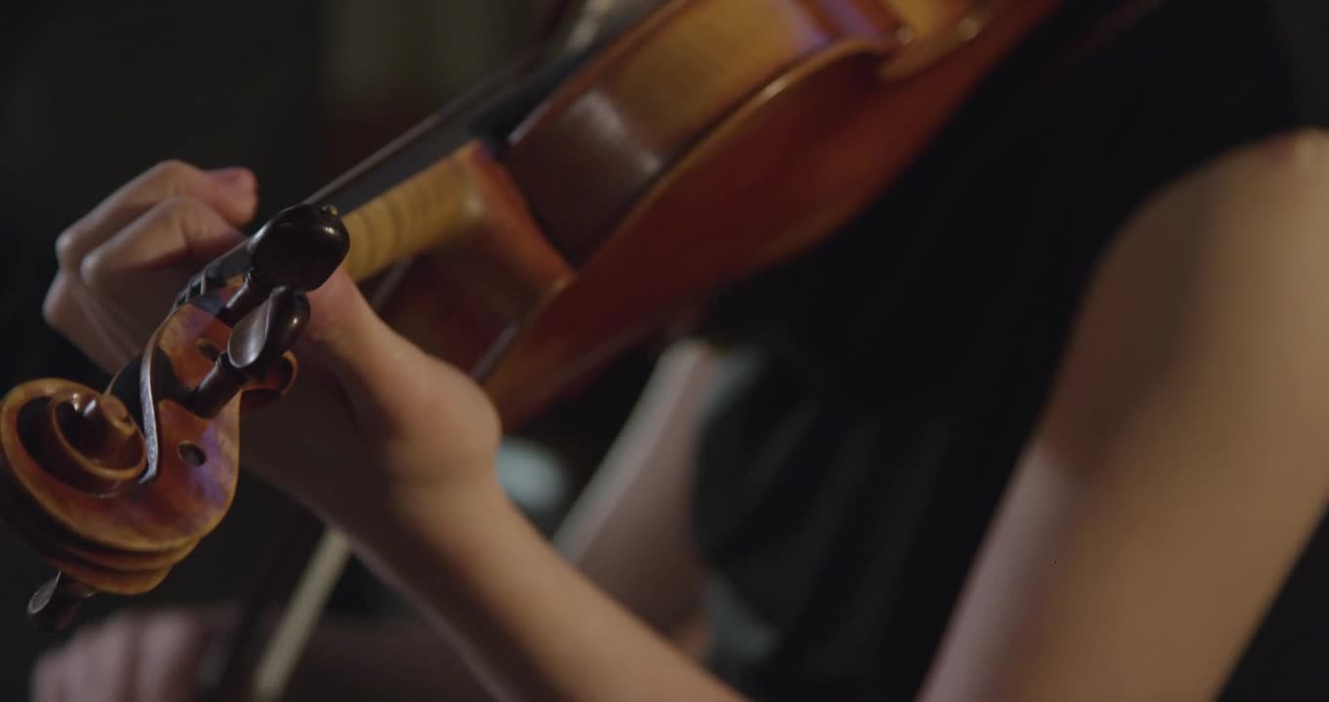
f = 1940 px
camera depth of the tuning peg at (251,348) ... 407 mm
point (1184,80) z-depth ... 596 mm
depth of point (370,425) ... 495 mm
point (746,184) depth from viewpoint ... 590 mm
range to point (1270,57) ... 572 mm
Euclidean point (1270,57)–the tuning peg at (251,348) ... 324 mm
